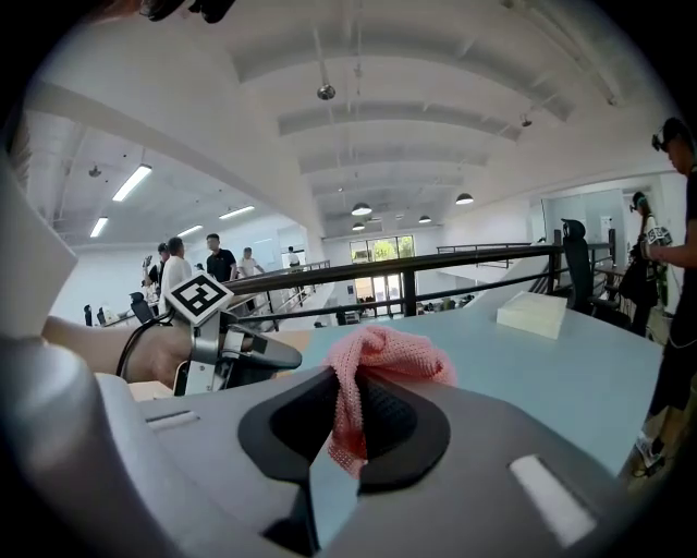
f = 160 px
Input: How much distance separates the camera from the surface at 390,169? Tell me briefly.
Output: The z-distance from the camera to the surface at 390,169 is 171.4 in.
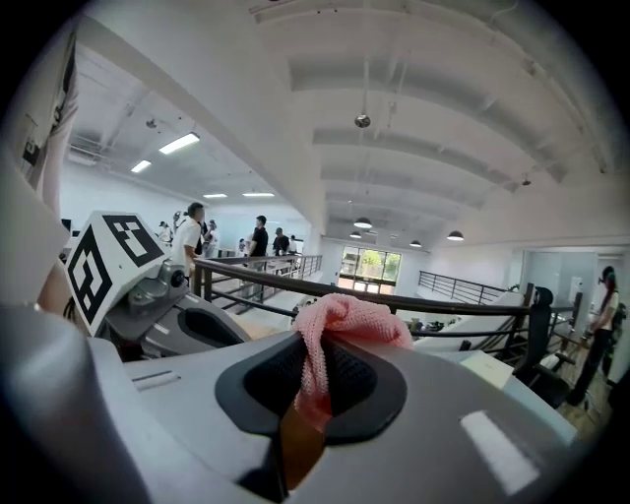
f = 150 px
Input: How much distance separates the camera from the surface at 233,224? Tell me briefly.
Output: The z-distance from the camera to the surface at 233,224 is 246.0 in.
